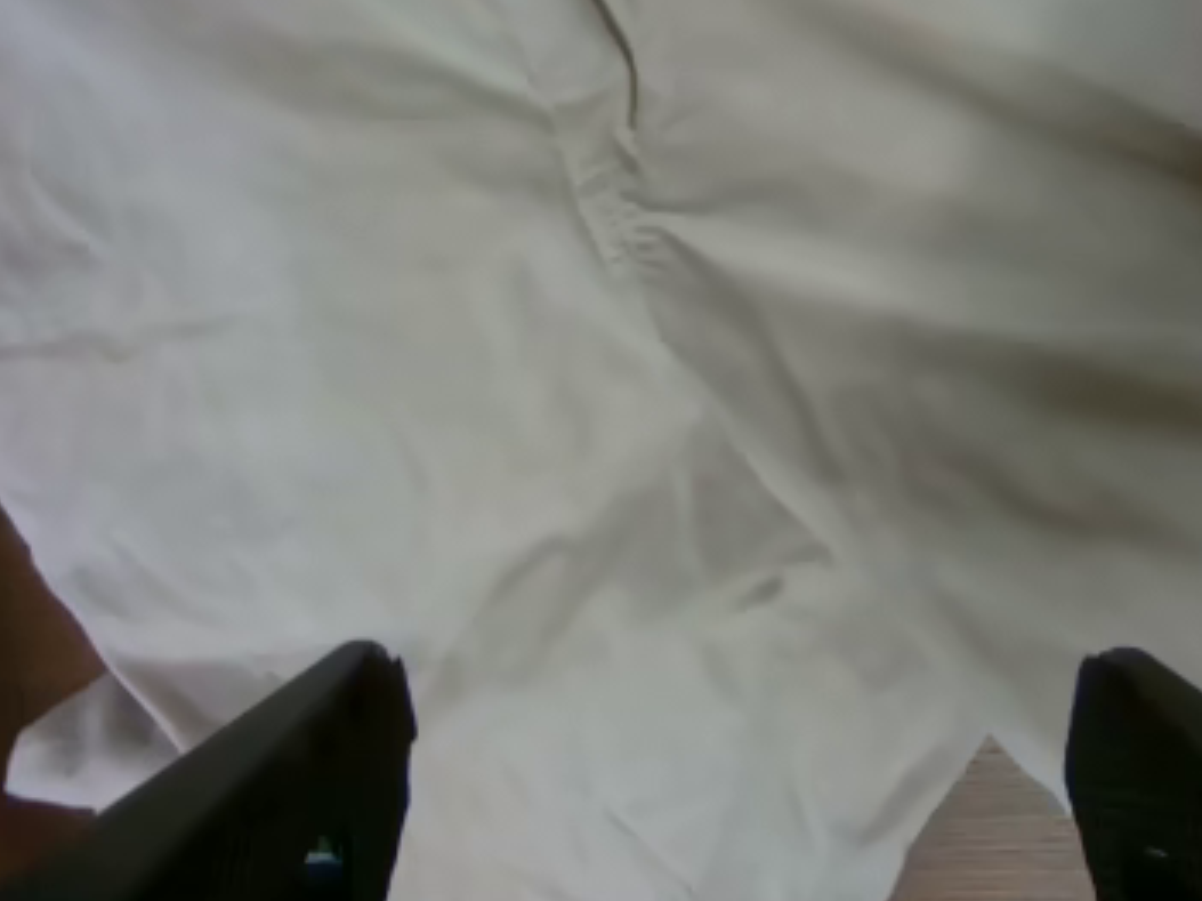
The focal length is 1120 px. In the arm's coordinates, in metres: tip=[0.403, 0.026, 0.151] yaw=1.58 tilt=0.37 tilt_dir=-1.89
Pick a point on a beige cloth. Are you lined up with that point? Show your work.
Beige cloth: pixel (847, 200)
Where the gripper would land: (995, 247)
Offset right in the image: about -0.033 m
Offset up in the image: about 0.007 m
Image right, in the arm's axes = (cos(yaw), sin(yaw)) = (cos(1.58), sin(1.58)) = (-0.009, 1.000)
Image up, in the arm's axes = (-sin(yaw), cos(yaw)) = (-1.000, -0.009)
Move = offset right * image right + offset up * image up = -0.033 * (-0.009, 1.000) + 0.007 * (-1.000, -0.009) = (-0.007, -0.033) m
Goal = tip + move = (0.403, 0.026) + (-0.007, -0.033) = (0.396, -0.007) m
Length of the move = sqrt((-0.007)^2 + (-0.033)^2) = 0.034 m
Lined up (within 0.02 m)? 0.034 >= 0.02, so no
